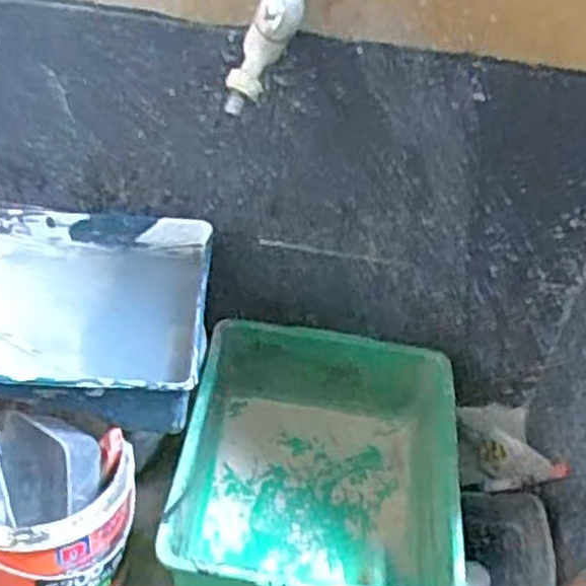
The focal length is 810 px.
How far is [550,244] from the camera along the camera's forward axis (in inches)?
39.09

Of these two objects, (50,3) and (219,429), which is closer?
(50,3)

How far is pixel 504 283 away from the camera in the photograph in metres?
1.028

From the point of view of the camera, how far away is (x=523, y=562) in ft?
2.940

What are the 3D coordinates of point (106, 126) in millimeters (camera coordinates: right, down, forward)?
(-214, -190, 935)

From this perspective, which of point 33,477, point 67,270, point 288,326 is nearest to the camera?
point 33,477

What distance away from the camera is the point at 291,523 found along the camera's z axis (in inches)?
37.44

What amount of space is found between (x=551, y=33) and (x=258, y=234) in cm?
38.5

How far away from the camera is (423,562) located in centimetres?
91.2

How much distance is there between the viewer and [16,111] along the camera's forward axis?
0.935 m

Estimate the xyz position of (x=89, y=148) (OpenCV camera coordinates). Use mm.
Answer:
(-239, -168, 952)

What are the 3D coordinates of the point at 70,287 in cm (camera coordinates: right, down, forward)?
(-25.1, -0.6, 89.7)

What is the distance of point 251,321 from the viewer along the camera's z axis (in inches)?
41.32

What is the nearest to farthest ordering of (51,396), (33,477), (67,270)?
(51,396)
(33,477)
(67,270)

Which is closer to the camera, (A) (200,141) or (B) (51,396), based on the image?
(B) (51,396)

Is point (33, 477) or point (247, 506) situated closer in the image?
point (33, 477)

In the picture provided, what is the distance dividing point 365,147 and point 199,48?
214mm

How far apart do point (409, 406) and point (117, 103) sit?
52.8 centimetres

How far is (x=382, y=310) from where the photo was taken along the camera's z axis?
3.453 ft

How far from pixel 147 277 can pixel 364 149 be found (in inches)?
11.45

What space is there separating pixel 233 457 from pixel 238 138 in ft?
1.296

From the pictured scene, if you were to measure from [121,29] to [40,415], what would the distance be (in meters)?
0.409

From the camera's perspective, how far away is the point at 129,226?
0.948m
